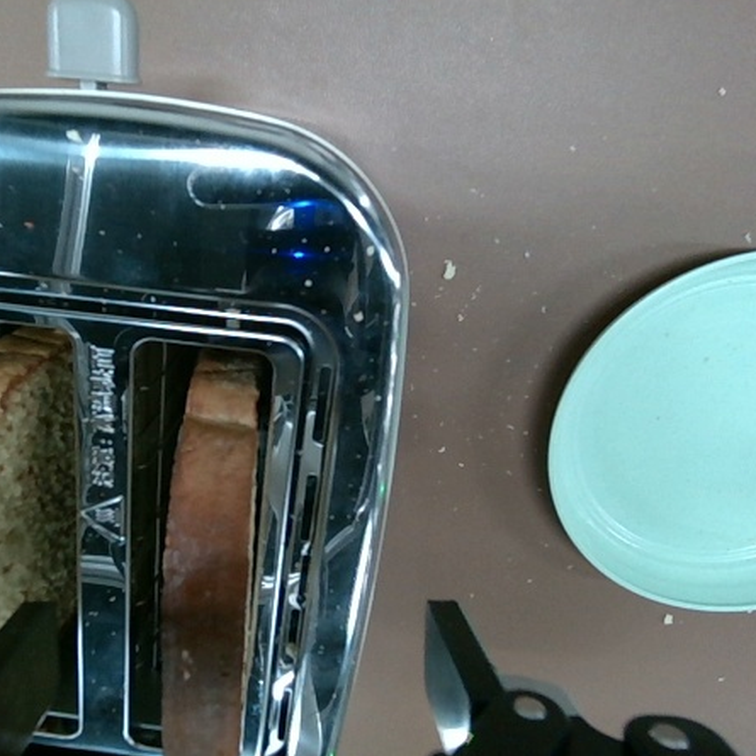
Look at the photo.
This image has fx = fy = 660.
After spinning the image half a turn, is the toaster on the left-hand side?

No.

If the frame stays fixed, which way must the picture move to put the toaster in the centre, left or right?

Right.

